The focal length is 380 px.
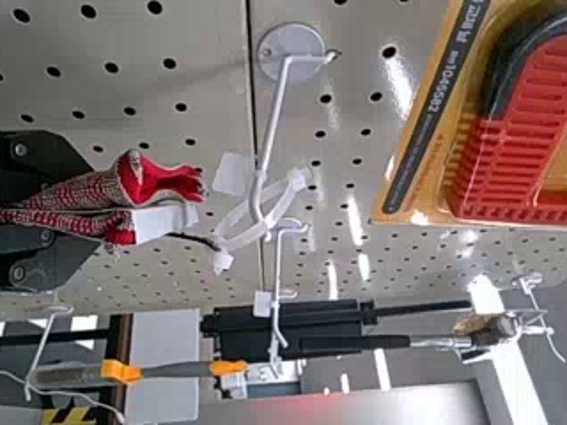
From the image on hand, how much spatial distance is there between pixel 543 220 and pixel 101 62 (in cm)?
21.9

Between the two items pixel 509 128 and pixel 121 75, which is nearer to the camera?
pixel 509 128

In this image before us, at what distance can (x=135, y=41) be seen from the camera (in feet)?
0.59

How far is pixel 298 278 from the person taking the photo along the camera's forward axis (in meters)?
0.46

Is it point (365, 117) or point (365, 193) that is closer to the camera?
point (365, 117)

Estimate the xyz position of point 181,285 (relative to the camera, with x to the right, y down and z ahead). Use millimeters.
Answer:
(-118, 85, 438)

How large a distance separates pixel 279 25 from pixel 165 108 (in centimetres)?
7.9

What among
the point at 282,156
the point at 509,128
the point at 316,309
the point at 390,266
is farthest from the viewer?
the point at 316,309

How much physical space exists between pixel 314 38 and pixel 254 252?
9.30 inches

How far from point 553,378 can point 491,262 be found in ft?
3.97

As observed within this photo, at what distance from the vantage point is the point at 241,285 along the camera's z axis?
1.494 feet

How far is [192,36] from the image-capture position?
181mm

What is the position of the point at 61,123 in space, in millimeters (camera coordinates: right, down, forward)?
(-129, -52, 214)

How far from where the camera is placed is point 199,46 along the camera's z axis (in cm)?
18.6

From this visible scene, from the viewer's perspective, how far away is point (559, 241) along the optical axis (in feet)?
1.38

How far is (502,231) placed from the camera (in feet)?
1.27

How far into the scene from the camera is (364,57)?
201mm

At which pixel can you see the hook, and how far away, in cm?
(270, 133), 16.6 cm
